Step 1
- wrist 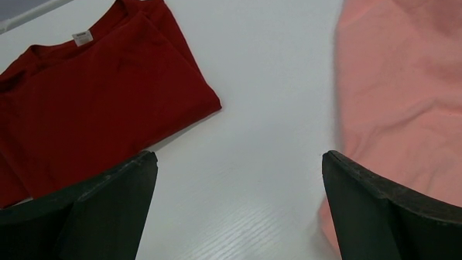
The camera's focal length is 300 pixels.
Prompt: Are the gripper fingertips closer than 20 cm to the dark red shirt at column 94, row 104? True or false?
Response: false

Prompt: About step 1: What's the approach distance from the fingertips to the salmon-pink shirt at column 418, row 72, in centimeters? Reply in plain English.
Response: Counting only the direction the gripper points, the salmon-pink shirt at column 418, row 72 is ahead of the jaw tips by 21.1 cm.

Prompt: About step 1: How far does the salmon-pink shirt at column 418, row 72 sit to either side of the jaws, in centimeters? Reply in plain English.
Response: Lining my fingers up with the salmon-pink shirt at column 418, row 72 takes a sideways move of 22.3 cm to the right.

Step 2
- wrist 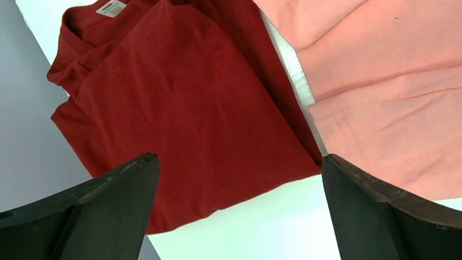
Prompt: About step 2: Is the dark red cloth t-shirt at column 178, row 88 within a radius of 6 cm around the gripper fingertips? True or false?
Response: false

